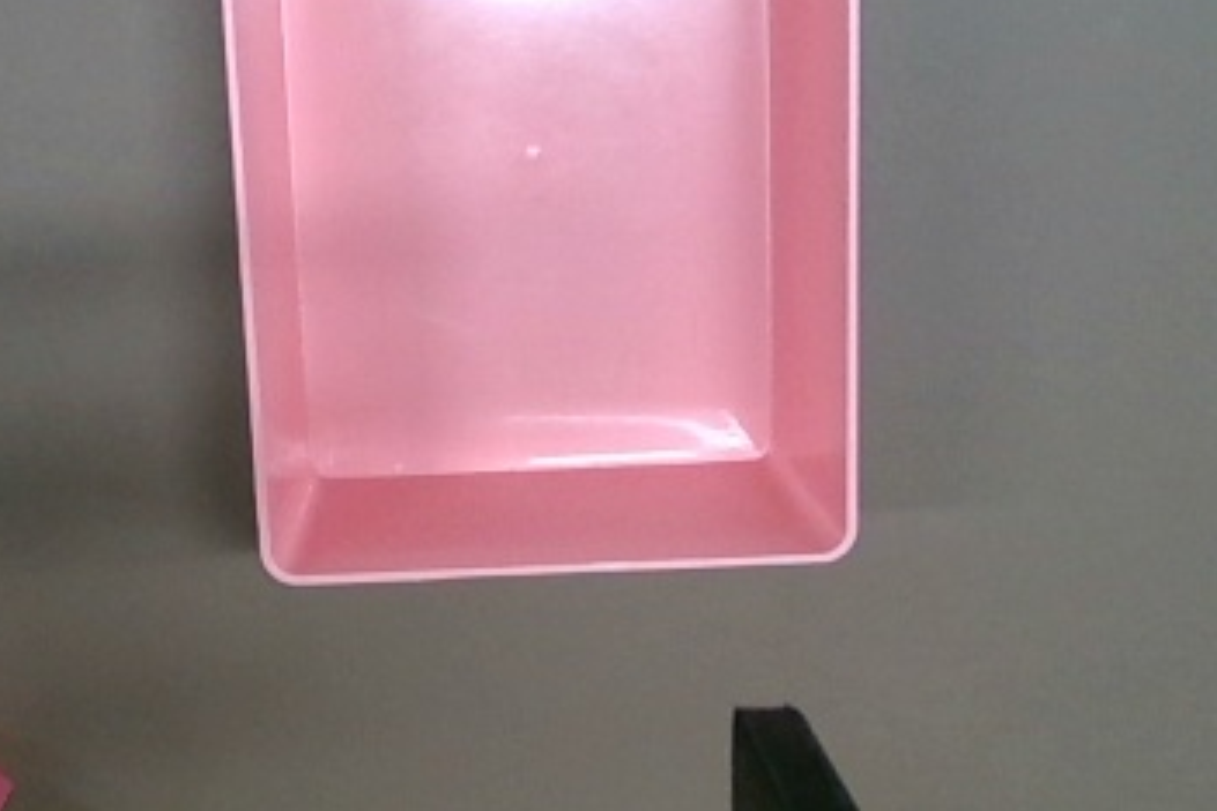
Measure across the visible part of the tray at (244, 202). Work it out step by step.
Actual size: about 24.8 cm
Edge pixels: (237, 178), (857, 148)
Size in the image = sqrt((857 - 237)^2 + (178 - 148)^2) = 621 px
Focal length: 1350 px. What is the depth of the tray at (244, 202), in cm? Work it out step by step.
Depth = focal length * actual size / size in the image = 1350 * 24.8 / 621 = 53.9 cm
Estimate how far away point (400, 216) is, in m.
0.625
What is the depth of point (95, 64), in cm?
61.5
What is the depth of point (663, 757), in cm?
66.7
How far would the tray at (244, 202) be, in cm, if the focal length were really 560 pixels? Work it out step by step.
Depth = focal length * actual size / size in the image = 560 * 24.8 / 621 = 22.4 cm
